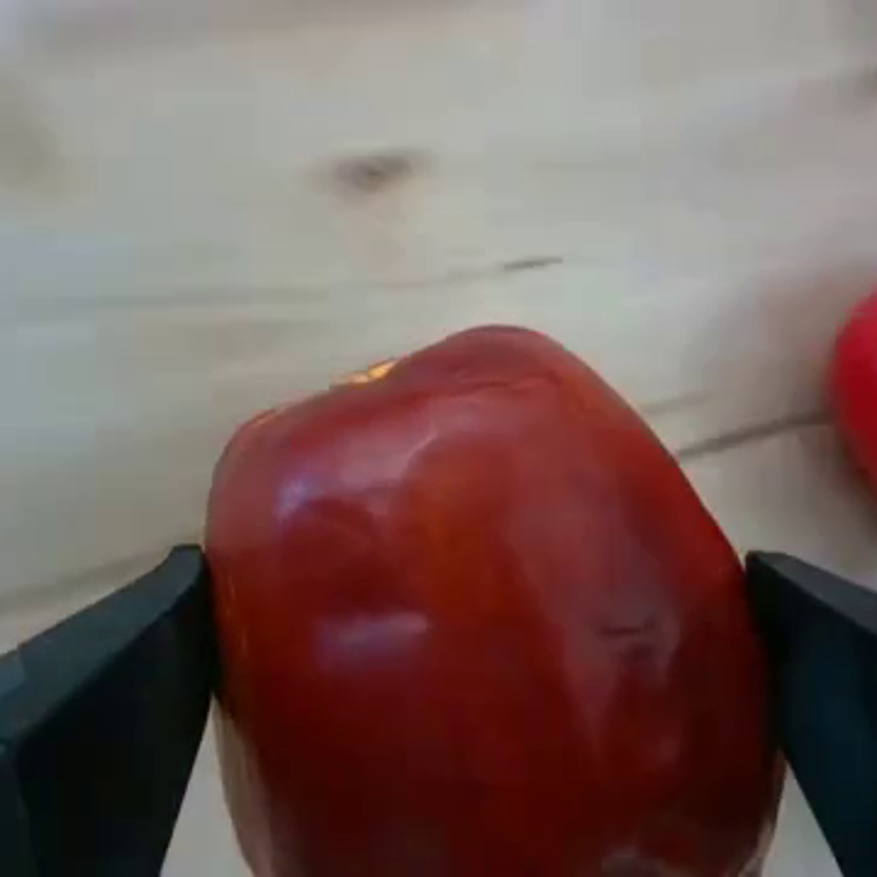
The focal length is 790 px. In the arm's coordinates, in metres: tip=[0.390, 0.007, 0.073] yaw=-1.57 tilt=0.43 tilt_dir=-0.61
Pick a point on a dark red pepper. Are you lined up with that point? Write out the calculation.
Dark red pepper: pixel (481, 612)
Where the gripper would land: (486, 585)
Error right in the picture: about -0.009 m
Error up in the picture: about 0.002 m
Picture right, in the arm's axes = (cos(yaw), sin(yaw)) = (cos(-1.57), sin(-1.57)) = (0.001, -1.000)
Picture up, in the arm's axes = (-sin(yaw), cos(yaw)) = (1.000, 0.001)
Move = error right * picture right + error up * picture up = -0.009 * (0.001, -1.000) + 0.002 * (1.000, 0.001) = (0.002, 0.009) m
New position = tip + move = (0.390, 0.007) + (0.002, 0.009) = (0.392, 0.016) m
Distance to move = sqrt(0.002^2 + 0.009^2) = 0.009 m
Lined up (within 0.02 m)? 0.009 < 0.02, so yes
